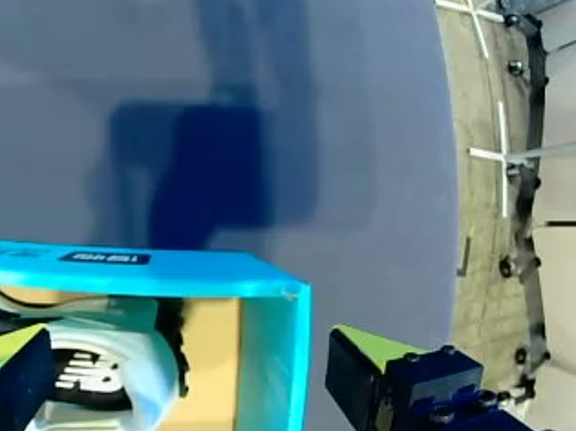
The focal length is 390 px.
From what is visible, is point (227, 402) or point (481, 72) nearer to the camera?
point (227, 402)

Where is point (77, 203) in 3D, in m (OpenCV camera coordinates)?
(-0.171, -0.008, 0.283)

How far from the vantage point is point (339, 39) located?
1.172 ft

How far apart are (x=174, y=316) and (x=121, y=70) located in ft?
0.71

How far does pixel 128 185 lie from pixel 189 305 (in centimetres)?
11.2

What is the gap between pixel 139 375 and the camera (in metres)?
0.20

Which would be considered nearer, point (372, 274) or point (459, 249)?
point (372, 274)

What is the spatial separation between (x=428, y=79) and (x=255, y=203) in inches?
9.46

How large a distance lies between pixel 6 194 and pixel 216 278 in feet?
0.71

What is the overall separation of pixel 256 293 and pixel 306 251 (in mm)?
160

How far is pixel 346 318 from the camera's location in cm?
35.7

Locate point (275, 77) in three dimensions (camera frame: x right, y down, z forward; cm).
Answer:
(-0.8, -12.4, 33.6)

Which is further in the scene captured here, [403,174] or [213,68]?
[403,174]

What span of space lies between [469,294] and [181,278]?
145.4 cm

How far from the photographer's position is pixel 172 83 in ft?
1.01

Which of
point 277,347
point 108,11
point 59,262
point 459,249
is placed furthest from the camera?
point 459,249

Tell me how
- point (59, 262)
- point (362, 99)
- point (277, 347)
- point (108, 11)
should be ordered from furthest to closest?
point (362, 99), point (108, 11), point (277, 347), point (59, 262)

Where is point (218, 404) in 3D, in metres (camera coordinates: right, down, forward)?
(-0.054, 0.171, 0.315)

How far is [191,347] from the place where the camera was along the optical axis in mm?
307

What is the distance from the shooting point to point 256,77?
13.02 inches

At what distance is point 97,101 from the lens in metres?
0.29

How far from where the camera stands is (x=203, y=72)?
316 millimetres

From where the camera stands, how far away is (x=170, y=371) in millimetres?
221
